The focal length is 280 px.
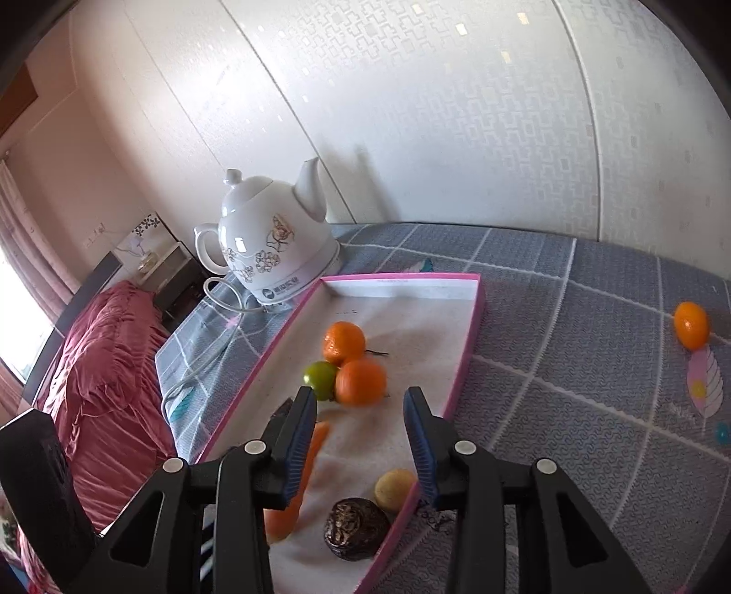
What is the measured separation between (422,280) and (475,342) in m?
0.077

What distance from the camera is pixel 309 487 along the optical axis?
0.183 m

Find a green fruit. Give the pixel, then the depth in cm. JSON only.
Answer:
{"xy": [321, 379], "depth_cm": 22.0}

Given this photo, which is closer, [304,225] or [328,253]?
[304,225]

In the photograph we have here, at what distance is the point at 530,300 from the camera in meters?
0.211

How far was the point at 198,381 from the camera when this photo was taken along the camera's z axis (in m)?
0.359

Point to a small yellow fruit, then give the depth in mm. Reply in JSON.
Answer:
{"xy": [395, 489], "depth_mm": 141}

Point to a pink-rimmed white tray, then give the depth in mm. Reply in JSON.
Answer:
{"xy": [466, 347], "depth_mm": 182}

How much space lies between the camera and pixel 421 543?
127 mm

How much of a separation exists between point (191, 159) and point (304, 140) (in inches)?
23.13

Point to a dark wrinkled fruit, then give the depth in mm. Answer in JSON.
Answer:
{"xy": [356, 527], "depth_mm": 130}

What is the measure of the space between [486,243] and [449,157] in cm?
10.9

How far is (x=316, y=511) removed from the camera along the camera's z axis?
167 millimetres

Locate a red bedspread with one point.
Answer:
[100, 366]

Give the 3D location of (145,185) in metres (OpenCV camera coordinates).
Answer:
(-1.529, -0.957, 1.403)

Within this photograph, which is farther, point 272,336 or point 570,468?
point 272,336

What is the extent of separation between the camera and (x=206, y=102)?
413 mm

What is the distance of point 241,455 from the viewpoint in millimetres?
72

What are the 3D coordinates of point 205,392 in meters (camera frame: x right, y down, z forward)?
(-0.209, 0.100, 0.332)

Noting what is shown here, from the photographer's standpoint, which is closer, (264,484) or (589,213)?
(264,484)

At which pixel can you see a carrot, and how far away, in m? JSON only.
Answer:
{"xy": [283, 523], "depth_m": 0.147}

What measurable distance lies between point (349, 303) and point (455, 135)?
22.8cm

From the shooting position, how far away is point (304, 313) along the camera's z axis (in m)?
0.310
